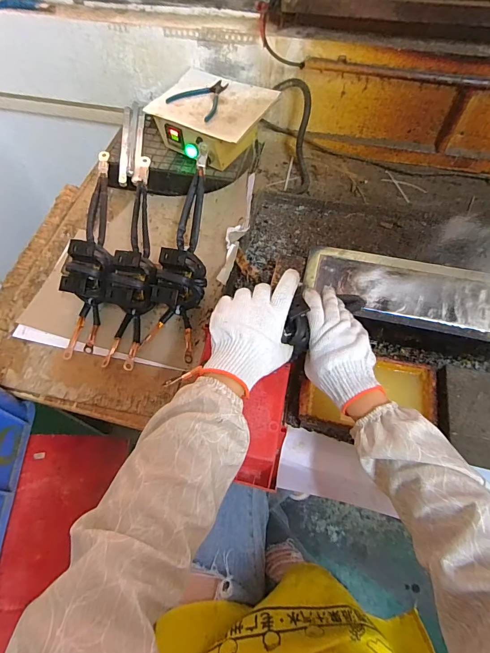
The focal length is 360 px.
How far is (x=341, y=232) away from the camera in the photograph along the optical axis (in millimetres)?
786

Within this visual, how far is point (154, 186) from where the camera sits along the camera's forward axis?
2.779ft

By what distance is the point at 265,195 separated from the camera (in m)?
0.83

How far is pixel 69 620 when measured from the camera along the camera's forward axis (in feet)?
0.78

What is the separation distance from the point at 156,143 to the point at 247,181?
12.06 inches

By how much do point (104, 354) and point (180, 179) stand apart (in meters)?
0.45

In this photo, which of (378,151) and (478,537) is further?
(378,151)

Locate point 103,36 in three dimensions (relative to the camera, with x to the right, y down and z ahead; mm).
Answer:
(-337, -691, 850)

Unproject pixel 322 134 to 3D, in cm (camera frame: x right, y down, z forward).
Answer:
(20.0, -49.4, 91.7)

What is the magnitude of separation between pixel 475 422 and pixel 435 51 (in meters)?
0.73

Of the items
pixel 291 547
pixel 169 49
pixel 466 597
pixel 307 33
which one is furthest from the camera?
pixel 169 49

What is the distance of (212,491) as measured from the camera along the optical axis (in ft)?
1.11

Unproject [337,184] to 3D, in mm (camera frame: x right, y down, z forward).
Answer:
(229, -351, 879)

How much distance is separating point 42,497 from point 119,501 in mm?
421

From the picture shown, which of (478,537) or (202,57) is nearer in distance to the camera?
(478,537)

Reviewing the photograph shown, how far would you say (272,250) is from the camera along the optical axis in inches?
30.16

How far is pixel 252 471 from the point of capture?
0.50 metres

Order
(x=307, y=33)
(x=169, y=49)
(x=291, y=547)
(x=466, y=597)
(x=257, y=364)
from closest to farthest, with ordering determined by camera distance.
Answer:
1. (x=466, y=597)
2. (x=257, y=364)
3. (x=291, y=547)
4. (x=307, y=33)
5. (x=169, y=49)

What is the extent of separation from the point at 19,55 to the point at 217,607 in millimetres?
1310

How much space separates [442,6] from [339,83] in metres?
0.22

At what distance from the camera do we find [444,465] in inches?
13.55

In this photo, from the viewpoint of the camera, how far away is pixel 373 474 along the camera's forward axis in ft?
1.34

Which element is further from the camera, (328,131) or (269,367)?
(328,131)
